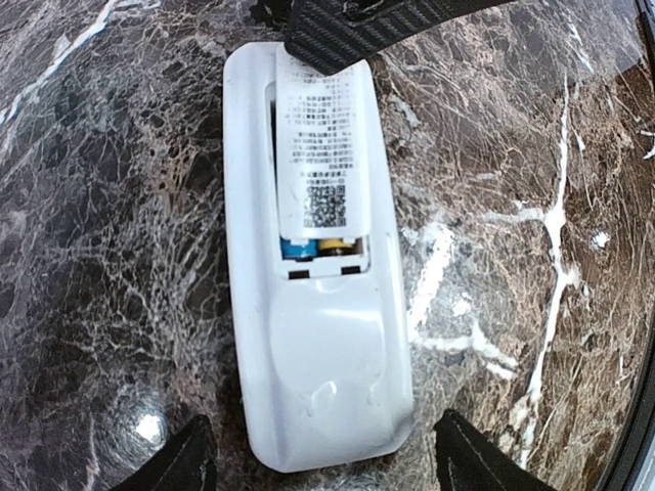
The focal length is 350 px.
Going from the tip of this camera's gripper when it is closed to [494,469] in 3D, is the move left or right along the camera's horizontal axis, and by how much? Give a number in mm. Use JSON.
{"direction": "right", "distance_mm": 35}

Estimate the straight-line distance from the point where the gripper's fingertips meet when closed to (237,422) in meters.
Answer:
0.028

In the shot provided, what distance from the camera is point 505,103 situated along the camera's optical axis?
137mm

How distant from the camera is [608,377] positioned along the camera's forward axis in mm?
130

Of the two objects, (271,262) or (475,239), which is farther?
(475,239)

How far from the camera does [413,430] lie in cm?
10.8

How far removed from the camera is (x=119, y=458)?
8.8 cm

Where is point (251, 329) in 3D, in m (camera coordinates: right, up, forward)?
(-0.017, -0.021, 0.086)

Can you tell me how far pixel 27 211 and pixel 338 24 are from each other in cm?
11.5

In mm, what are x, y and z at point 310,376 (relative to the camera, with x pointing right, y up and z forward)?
(-2, -33, 84)

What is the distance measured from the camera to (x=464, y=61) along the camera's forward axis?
0.446ft

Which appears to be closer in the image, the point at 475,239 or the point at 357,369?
the point at 357,369

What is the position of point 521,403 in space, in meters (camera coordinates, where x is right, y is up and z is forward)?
(0.083, -0.064, 0.117)

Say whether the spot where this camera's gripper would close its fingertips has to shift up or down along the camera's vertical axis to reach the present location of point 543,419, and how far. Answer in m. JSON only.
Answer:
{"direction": "down", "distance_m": 0.021}

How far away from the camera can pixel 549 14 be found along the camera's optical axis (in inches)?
6.43

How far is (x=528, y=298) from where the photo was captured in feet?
0.407

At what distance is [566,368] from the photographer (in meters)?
0.124

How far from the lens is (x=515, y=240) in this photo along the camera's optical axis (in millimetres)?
126

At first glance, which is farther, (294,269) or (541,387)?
(541,387)

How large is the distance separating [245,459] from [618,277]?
0.195m

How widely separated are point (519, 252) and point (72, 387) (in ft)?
0.561

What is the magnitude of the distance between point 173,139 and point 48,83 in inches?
2.57

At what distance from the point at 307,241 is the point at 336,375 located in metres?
0.035

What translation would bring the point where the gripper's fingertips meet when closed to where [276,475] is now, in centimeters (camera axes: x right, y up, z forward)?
(-1.6, -2.0, 0.5)

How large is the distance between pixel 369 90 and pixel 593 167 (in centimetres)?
14.4
